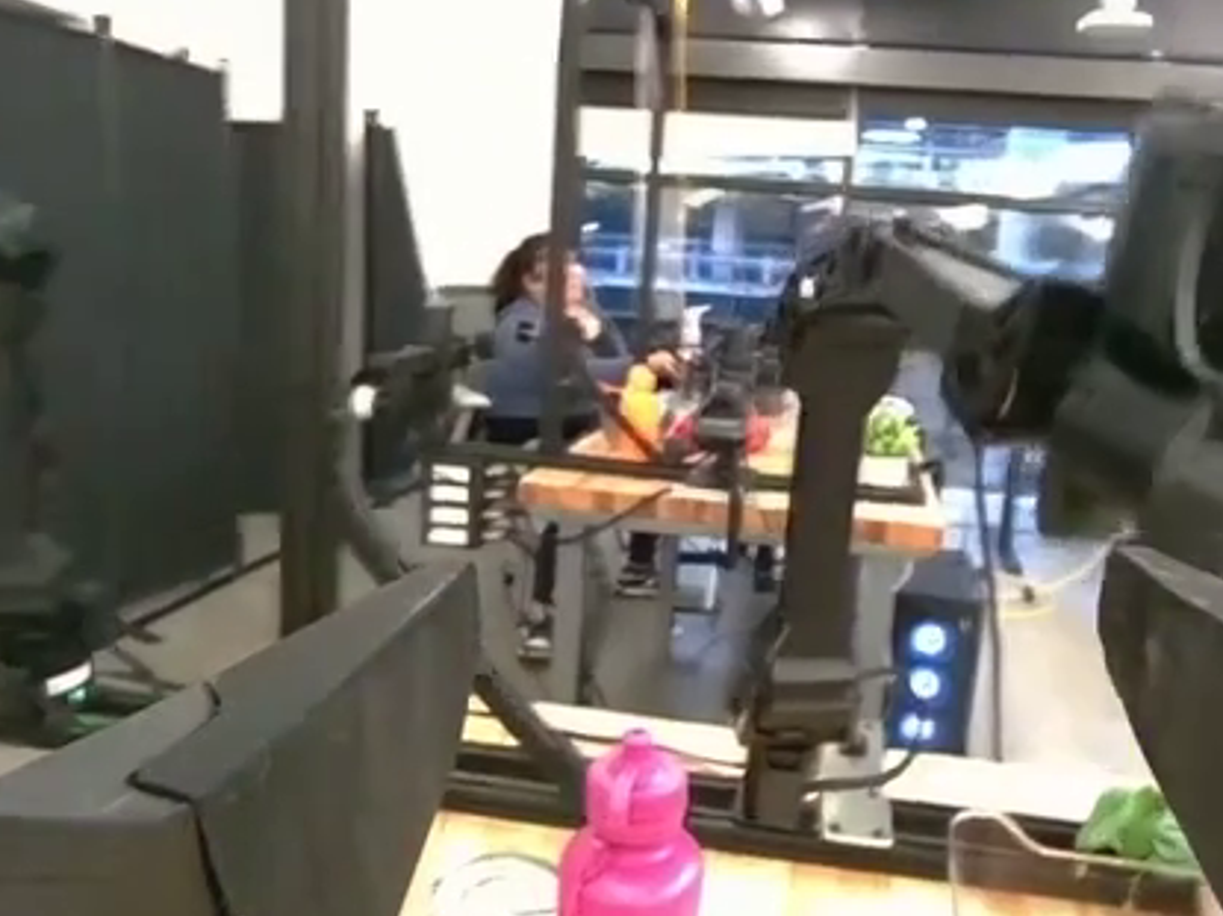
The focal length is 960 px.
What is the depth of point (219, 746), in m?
0.064
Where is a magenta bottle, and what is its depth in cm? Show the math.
Location: (632, 852)
Endpoints: (564, 855), (699, 855)
Span in pixels = 699 - 564 = 135 px
Real span: about 6.5 cm
Depth = focal length * real span / span in pixels = 960 * 6.5 / 135 = 46.2 cm
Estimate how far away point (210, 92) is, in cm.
309.6
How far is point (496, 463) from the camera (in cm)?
190.7
